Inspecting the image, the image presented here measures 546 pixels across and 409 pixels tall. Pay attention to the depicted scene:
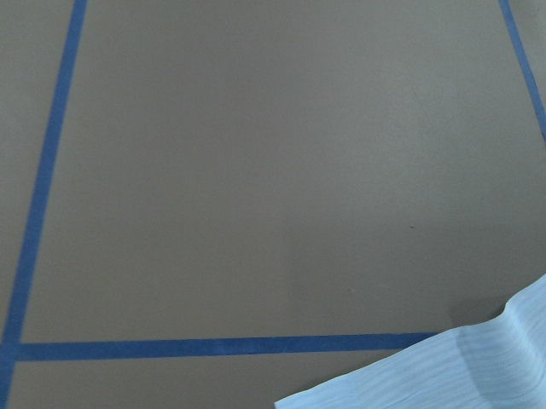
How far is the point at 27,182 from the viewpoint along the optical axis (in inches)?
10.25

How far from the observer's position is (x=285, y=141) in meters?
0.302

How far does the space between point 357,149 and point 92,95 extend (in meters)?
0.202

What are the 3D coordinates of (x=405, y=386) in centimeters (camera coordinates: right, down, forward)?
(8.3, 11.3, 24.9)

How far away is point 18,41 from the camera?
298 millimetres

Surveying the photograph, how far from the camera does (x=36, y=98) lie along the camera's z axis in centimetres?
28.3

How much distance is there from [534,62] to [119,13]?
0.378 m

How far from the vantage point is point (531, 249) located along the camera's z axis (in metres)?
0.301

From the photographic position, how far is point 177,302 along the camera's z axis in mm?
248

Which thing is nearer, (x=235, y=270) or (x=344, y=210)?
(x=235, y=270)

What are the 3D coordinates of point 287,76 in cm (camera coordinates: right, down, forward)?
(1.1, -10.7, 32.4)

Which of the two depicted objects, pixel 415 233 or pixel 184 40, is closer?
pixel 415 233

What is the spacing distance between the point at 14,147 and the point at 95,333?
5.46 inches

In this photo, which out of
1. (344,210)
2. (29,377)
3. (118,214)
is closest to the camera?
(29,377)

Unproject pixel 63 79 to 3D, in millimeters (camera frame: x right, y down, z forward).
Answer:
(-155, -94, 292)

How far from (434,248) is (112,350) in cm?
22.6

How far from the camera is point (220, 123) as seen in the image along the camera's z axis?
0.298 metres

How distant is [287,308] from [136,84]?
0.199 m

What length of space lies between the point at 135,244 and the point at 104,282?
0.030 metres

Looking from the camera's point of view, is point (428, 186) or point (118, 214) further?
point (428, 186)

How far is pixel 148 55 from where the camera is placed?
0.310m

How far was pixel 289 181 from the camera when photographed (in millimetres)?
290

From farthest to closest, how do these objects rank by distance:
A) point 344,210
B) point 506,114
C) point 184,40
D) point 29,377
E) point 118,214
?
point 506,114 → point 184,40 → point 344,210 → point 118,214 → point 29,377
